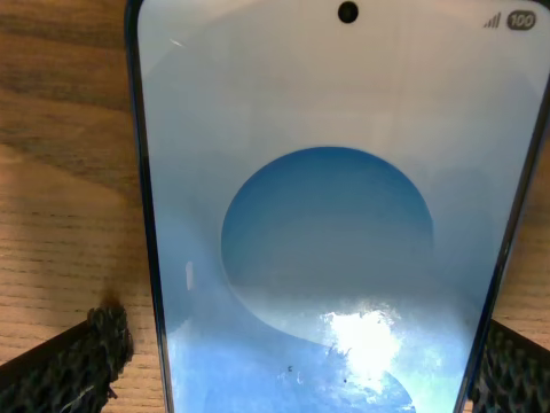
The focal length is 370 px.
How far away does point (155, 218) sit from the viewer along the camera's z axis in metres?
0.078

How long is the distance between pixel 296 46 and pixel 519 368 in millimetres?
78

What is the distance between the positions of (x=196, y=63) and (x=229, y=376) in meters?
0.072

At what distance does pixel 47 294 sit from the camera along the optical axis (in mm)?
96

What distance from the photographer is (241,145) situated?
70mm

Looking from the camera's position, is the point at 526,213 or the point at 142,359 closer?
the point at 526,213

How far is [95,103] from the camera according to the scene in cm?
7.7

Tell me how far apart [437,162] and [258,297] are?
0.047 m

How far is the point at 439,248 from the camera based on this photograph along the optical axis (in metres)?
0.075

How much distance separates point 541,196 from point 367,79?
5.0cm

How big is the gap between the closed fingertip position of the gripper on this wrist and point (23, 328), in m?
0.070

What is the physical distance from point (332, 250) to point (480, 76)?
4.2 cm

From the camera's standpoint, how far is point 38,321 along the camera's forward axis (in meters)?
0.099

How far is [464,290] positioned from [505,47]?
0.048 metres

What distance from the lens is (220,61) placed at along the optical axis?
0.065m

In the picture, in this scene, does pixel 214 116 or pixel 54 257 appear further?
pixel 54 257

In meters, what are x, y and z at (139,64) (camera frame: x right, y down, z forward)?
(-0.024, -0.025, 0.067)

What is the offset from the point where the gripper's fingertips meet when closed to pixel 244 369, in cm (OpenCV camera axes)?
(-1.1, 0.6, -0.5)

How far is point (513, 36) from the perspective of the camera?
6.0cm

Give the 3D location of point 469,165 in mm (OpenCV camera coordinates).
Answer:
(37, -8, 68)

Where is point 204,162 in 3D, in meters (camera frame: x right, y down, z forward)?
(-0.013, -0.008, 0.072)

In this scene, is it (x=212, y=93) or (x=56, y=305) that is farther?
(x=56, y=305)

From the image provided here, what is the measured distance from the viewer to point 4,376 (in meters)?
0.066

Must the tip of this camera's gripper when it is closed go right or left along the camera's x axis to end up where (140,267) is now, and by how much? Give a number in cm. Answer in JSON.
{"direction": "left", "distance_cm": 3.6}
